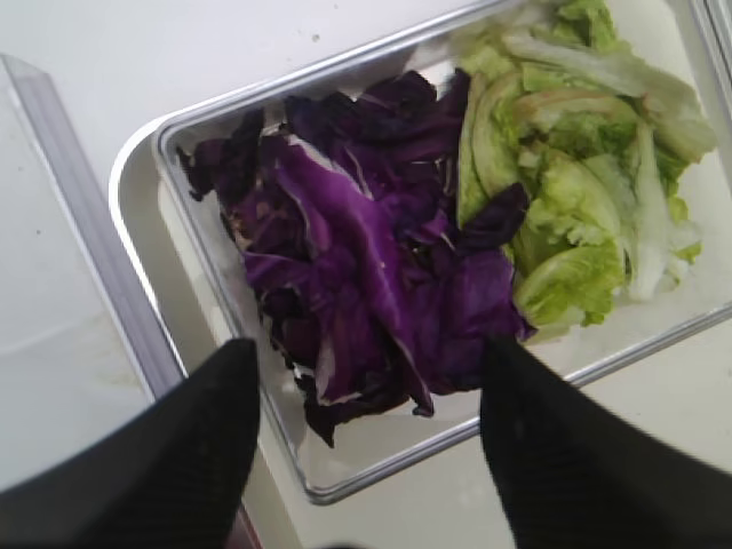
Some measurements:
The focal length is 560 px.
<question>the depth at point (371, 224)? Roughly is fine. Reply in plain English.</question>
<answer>8 inches from the camera.</answer>
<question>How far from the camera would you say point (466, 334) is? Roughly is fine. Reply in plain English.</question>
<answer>It's roughly 8 inches from the lens.</answer>
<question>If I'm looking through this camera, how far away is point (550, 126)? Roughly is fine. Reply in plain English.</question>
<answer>Roughly 8 inches from the viewpoint.</answer>
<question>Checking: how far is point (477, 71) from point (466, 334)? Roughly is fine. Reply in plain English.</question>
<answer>Estimated: 4 inches.</answer>
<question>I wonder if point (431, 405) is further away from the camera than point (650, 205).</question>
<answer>nope</answer>
